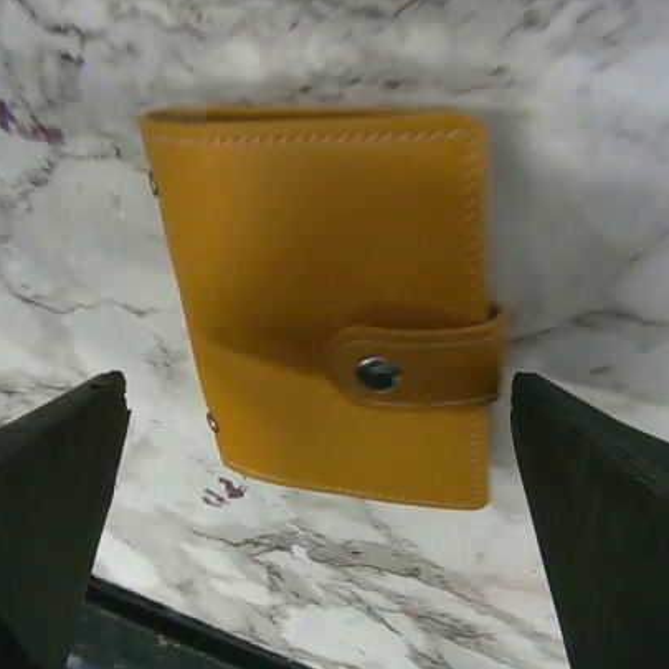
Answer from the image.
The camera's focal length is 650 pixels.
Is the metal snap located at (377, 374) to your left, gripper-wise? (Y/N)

N

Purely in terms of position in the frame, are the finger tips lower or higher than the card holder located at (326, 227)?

lower

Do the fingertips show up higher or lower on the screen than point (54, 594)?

higher

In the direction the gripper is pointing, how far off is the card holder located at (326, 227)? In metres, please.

0.019

